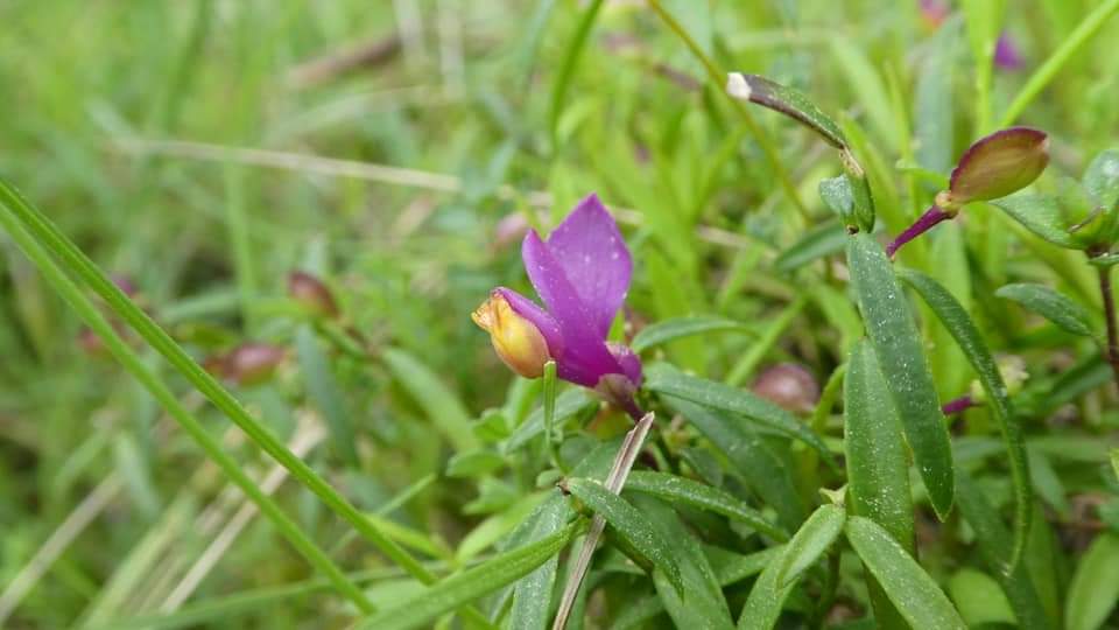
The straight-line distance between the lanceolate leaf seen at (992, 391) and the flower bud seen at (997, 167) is 1.4 cm.
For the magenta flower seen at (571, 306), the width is 0.9 cm.
